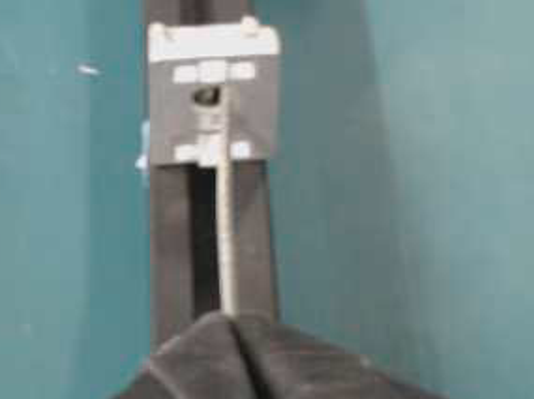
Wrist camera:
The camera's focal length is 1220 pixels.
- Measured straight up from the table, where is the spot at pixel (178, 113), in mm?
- Relative to the table, the height of the spot at pixel (178, 113) is 52 mm.
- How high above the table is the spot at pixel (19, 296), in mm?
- Measured up from the table, the spot at pixel (19, 296) is at 0 mm.
